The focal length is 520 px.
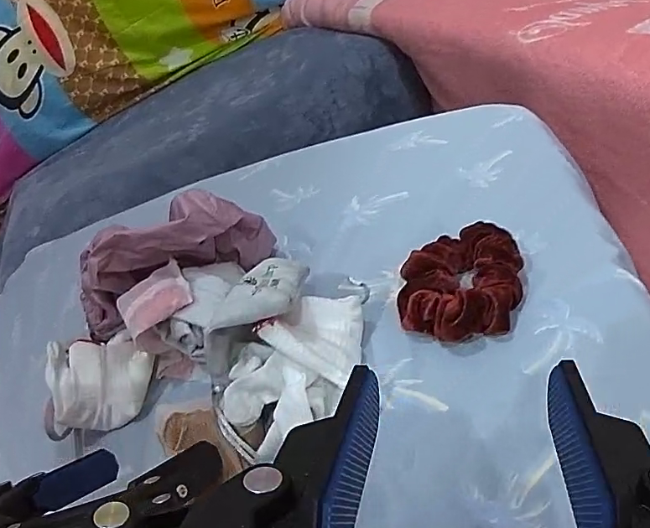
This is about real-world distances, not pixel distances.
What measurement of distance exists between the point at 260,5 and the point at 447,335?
0.98 meters

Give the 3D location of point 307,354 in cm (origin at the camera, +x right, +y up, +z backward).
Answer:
(-1.0, -4.6, -26.2)

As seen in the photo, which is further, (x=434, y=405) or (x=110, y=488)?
(x=110, y=488)

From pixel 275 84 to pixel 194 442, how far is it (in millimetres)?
643

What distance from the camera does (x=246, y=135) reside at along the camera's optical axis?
28.70 inches

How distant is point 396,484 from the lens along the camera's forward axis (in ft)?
0.75

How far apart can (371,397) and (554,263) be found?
0.727 feet

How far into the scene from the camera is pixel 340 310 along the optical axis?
29.4 cm

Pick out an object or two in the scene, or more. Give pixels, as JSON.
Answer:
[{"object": "red scrunchie", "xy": [461, 280]}]

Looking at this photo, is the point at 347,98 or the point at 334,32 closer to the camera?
the point at 347,98

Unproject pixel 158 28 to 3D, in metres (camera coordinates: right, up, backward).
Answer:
(-0.355, 0.451, -0.922)

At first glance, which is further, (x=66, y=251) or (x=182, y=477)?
(x=66, y=251)

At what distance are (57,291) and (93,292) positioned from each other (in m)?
0.23

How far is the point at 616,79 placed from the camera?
1.211 ft

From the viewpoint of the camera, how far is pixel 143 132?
84.1 centimetres

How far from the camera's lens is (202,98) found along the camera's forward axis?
0.87m

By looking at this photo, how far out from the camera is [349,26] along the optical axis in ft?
2.71

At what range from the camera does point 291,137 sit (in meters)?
0.75
